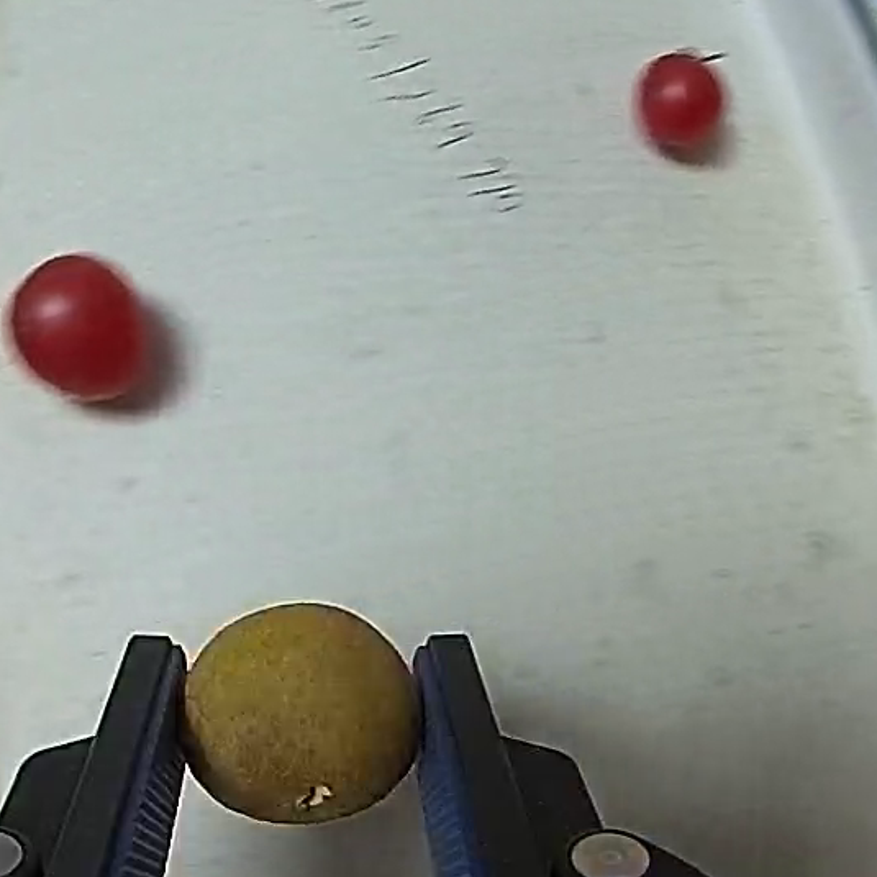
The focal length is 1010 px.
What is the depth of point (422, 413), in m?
0.17
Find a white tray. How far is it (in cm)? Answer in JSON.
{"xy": [686, 435], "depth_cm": 17.7}
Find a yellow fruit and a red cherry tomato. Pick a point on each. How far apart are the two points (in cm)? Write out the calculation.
Yellow fruit: at (294, 708), depth ≈ 10.4 cm
Red cherry tomato: at (76, 317), depth ≈ 15.3 cm
Gap in the image plane ≈ 5.7 cm
Depth gap = 15.3 − 10.4 = 4.9 cm
Distance = √(gap in the image plane² + depth gap²) = √(5.7² + 4.9²) = 7.5 cm
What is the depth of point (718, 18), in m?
0.22
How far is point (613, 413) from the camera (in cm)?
17.7
